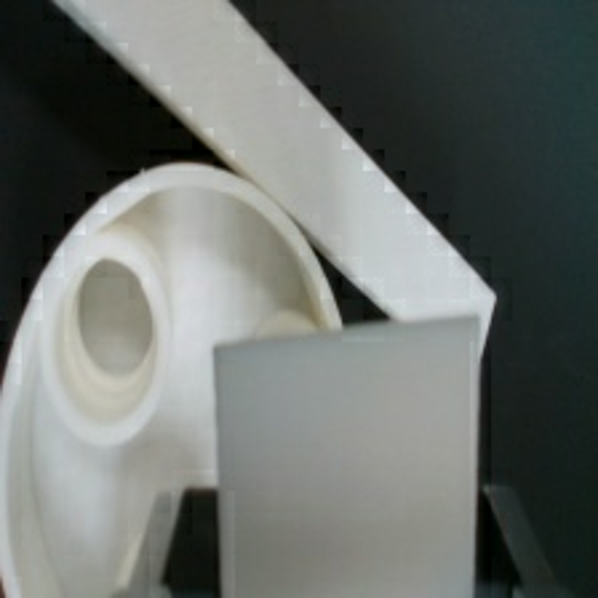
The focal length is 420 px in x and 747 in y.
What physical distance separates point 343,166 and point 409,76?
5.5cm

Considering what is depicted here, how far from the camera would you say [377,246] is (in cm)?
13.2

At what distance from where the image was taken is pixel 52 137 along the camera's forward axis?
0.423ft

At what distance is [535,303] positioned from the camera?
7.67 inches

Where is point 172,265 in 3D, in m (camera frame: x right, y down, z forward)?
(-0.042, -0.005, 0.135)

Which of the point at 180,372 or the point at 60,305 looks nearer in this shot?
the point at 60,305

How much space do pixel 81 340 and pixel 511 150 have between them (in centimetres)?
17.2

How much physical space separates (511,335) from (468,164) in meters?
0.05

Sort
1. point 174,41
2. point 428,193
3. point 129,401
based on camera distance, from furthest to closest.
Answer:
point 428,193 → point 129,401 → point 174,41

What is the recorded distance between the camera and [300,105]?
12.0 cm

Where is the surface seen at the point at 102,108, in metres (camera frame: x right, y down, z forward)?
(-0.063, -0.033, 0.132)

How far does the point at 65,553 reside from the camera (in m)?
0.13

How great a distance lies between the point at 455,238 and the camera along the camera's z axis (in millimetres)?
178

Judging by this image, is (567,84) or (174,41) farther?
(567,84)

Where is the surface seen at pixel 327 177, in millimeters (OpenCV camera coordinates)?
(7, -19, 125)

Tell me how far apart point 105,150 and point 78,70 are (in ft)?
0.05

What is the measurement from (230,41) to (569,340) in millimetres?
181

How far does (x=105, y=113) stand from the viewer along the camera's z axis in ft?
0.43

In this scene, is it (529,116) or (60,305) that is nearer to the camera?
(60,305)

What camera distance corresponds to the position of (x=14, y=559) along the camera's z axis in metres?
0.12

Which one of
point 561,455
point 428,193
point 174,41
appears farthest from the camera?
point 561,455

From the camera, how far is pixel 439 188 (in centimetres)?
17.3

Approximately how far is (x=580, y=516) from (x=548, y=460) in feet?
0.10
